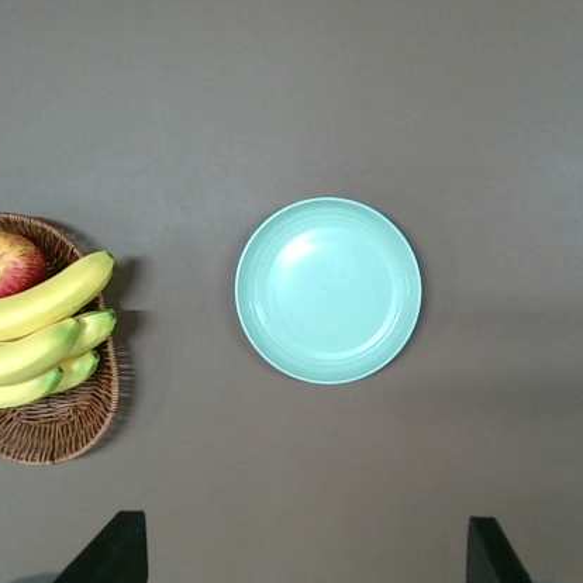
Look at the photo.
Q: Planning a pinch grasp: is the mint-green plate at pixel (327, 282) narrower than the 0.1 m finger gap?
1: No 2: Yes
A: 1
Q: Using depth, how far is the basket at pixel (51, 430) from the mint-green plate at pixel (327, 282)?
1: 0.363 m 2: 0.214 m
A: 1
